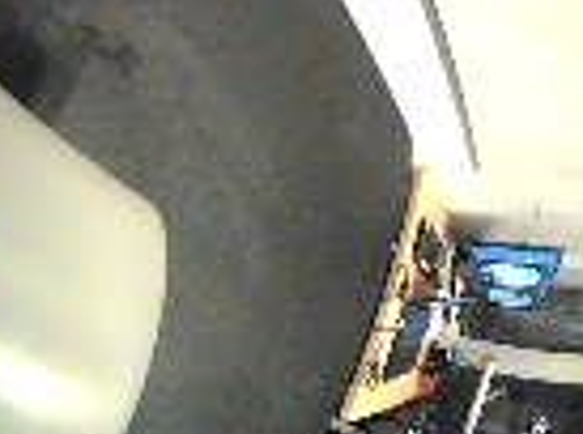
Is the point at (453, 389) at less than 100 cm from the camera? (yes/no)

No

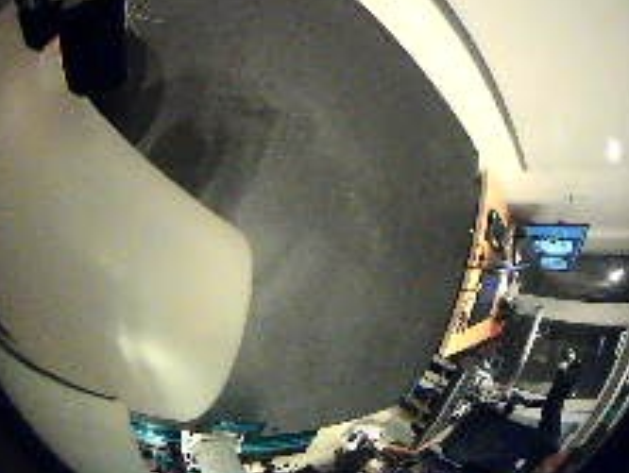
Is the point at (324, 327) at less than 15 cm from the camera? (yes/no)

No

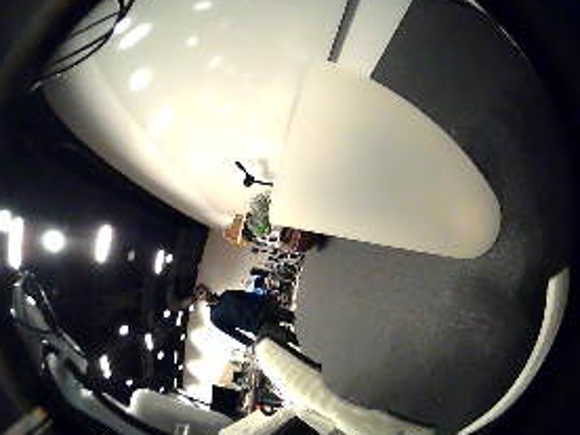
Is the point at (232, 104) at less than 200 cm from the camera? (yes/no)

Yes

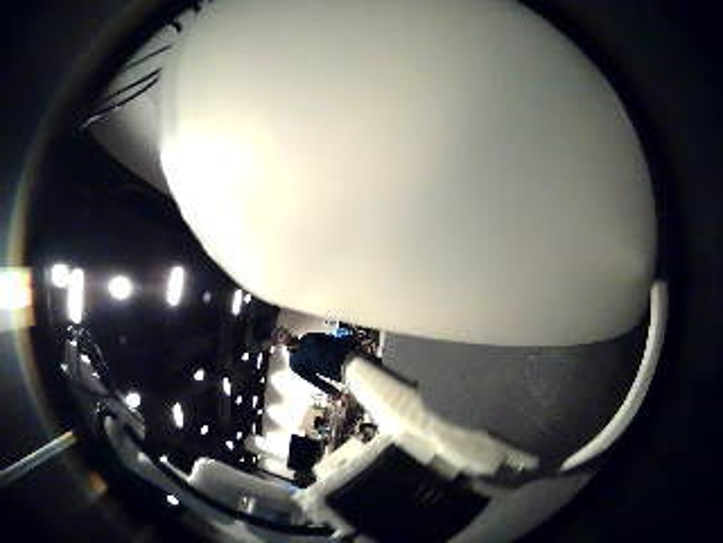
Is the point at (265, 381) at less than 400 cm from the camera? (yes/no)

No

